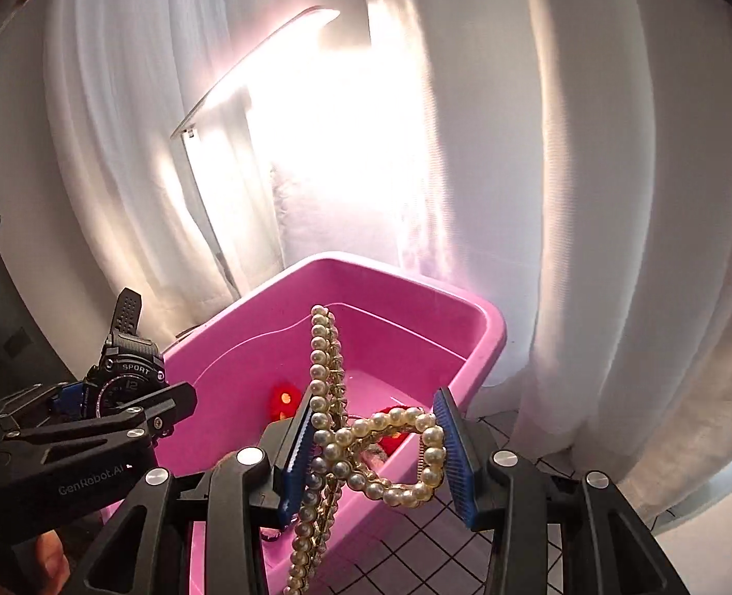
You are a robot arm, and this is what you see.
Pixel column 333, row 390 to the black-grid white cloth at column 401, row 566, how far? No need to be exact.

268 mm

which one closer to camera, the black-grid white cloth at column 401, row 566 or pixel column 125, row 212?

the black-grid white cloth at column 401, row 566

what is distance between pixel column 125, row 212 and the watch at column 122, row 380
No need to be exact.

543 mm

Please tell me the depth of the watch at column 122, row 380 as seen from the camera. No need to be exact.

118 mm

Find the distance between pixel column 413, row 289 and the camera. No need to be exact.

306 mm

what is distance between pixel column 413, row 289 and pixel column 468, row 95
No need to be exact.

186 mm

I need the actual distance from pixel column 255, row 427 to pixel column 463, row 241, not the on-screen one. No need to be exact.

333 mm

